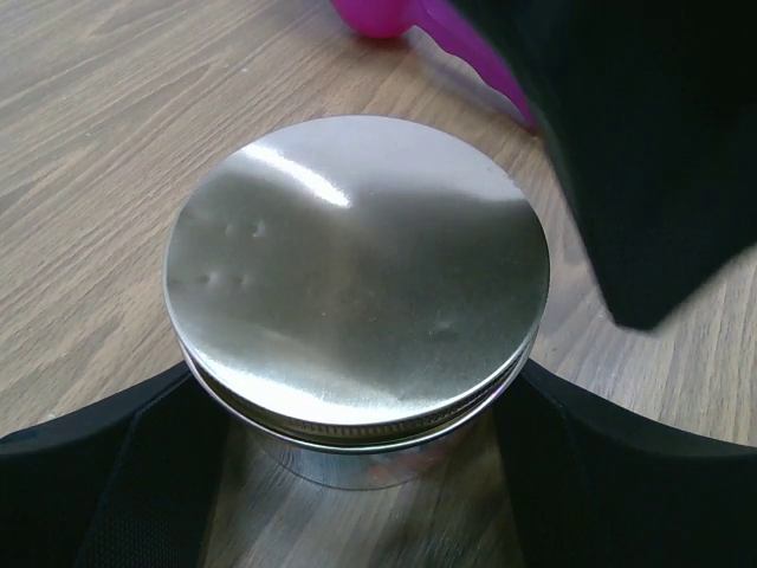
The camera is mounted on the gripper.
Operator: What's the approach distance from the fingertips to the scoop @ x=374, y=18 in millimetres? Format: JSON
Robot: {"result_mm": 182}
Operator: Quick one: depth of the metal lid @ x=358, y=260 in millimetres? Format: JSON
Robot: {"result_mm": 95}
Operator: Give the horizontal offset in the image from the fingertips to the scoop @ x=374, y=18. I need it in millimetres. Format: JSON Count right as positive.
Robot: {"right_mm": 3}
